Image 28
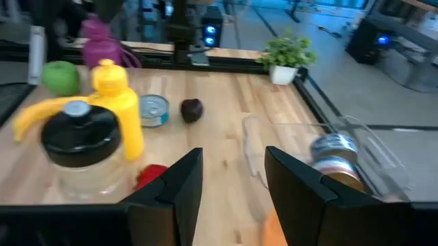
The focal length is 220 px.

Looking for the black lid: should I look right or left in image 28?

left

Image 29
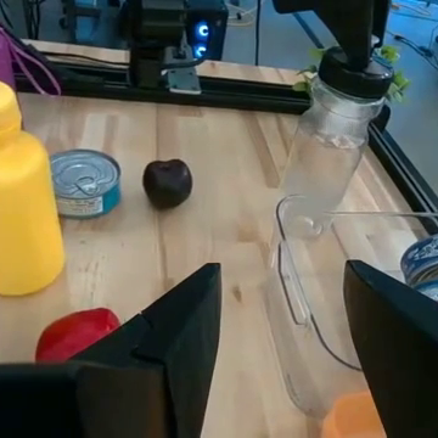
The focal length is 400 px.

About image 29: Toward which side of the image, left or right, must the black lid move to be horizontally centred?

left

